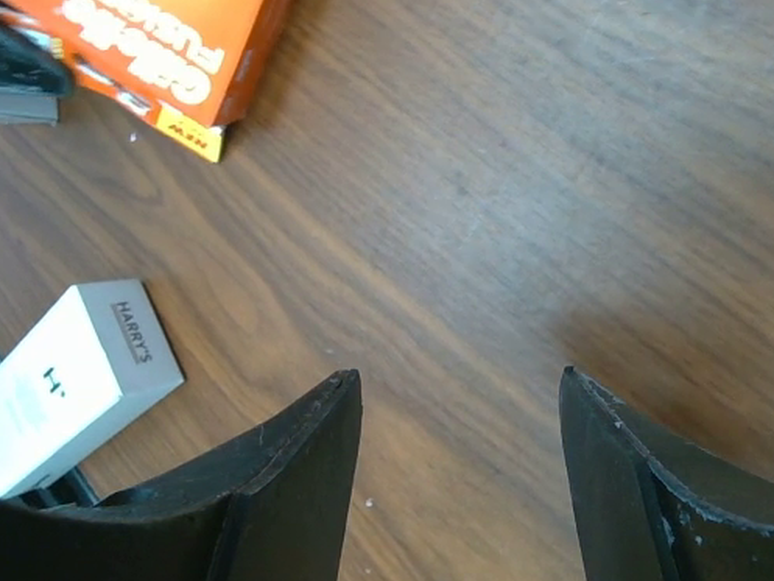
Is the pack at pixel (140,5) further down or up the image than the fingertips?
In the image, the pack at pixel (140,5) appears further up.

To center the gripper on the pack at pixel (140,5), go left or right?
Looks like left.

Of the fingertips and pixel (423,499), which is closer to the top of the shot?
The fingertips are closer to the top edge than pixel (423,499).

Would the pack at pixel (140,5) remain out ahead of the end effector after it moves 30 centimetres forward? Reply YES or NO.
NO

